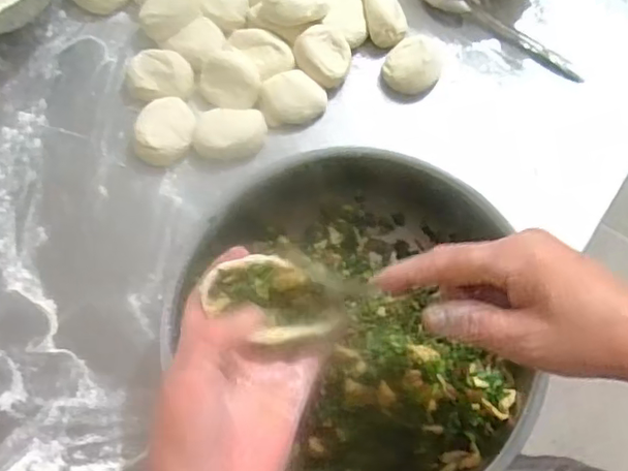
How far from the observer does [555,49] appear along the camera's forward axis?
0.559 meters

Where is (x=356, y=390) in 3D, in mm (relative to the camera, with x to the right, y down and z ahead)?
(27, 97, 385)

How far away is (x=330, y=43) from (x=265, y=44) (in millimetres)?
55

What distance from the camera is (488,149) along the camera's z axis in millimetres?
550

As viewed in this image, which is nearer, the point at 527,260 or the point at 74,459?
the point at 527,260

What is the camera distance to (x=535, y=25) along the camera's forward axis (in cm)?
57.2

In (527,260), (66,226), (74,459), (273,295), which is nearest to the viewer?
(527,260)

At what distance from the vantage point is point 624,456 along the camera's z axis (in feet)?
3.507

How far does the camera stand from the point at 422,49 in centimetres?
53.6

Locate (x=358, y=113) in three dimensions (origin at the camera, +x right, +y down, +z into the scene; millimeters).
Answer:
(40, -108, 551)

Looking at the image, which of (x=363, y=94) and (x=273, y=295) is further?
(x=363, y=94)

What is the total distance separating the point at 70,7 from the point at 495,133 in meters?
0.408

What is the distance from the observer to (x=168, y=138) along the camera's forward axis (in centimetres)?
53.1

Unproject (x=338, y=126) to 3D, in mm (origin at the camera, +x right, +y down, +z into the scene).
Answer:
(22, -96, 548)

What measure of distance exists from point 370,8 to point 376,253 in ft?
0.726

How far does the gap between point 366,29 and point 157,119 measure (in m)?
0.200

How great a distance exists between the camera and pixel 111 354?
0.492m

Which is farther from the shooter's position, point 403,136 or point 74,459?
point 403,136

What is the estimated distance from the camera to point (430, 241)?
1.638 ft

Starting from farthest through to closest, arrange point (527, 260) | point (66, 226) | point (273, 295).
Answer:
1. point (66, 226)
2. point (273, 295)
3. point (527, 260)

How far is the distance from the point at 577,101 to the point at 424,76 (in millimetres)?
139

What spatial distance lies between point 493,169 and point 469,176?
2.2 centimetres

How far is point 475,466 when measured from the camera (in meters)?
0.398
